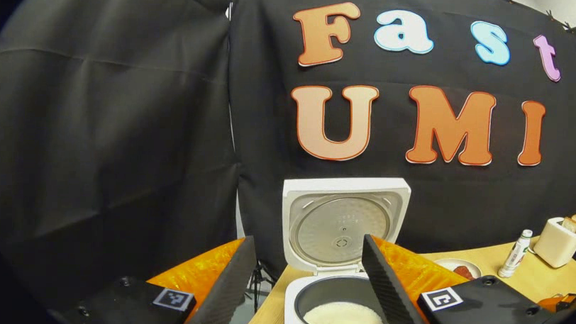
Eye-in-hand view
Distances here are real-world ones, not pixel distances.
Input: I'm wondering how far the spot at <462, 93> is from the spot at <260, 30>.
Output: The spot at <260, 30> and the spot at <462, 93> are 910 millimeters apart.
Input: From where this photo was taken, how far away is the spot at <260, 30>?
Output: Relative to the camera, the spot at <260, 30> sits at a depth of 864 millimeters.
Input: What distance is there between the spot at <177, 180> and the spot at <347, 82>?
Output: Measured point to point, the spot at <177, 180> and the spot at <347, 82> are 713 millimeters apart.
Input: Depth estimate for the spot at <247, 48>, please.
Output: The spot at <247, 48> has a depth from the camera of 888 millimeters.
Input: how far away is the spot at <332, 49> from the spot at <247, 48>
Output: The direct distance between the spot at <247, 48> and the spot at <332, 49> works out to 386 millimeters.
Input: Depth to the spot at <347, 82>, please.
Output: The spot at <347, 82> sits 775 millimeters from the camera.
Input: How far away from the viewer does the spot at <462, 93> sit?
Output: The distance between the lens and the spot at <462, 93> is 618 millimeters.
